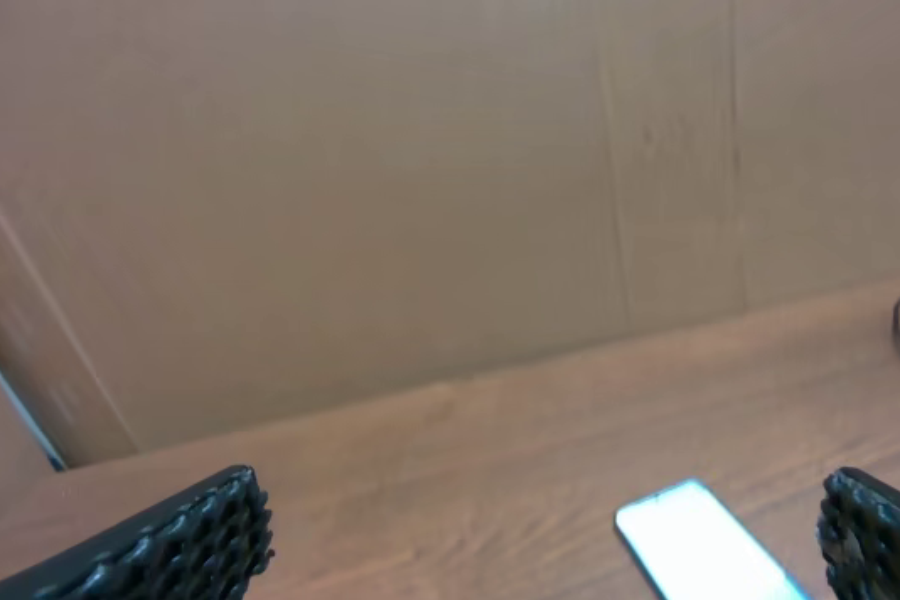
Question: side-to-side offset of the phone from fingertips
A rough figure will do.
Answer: 12 cm right.

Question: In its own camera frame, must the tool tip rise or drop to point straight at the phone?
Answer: Down.

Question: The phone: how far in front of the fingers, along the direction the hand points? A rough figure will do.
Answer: 17 cm.

